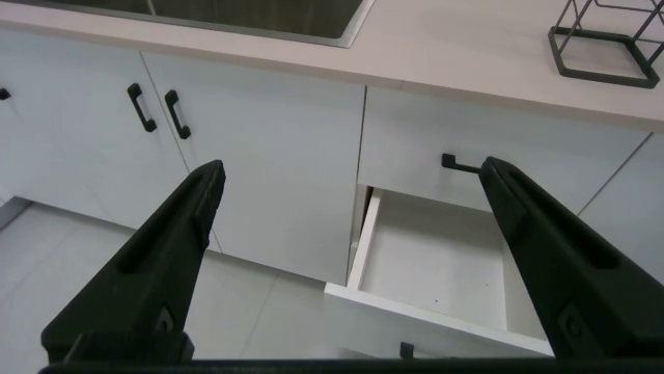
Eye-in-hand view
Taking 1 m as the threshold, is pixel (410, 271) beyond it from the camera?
no

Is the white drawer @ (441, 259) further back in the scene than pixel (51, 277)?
no

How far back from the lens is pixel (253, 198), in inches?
It's about 29.9 in away.

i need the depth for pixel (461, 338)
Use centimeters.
Close to 49.4 cm.

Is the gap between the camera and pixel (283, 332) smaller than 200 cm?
yes

